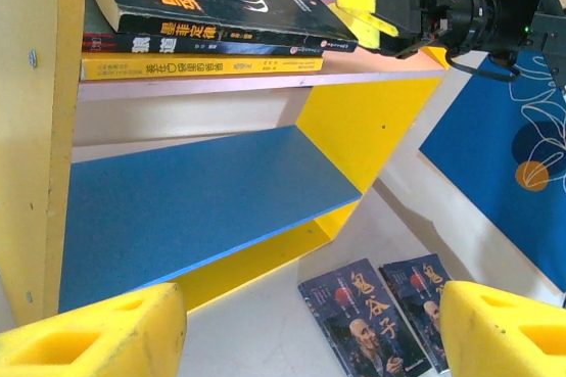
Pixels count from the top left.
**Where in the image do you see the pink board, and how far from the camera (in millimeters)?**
x=367, y=72, 430 mm

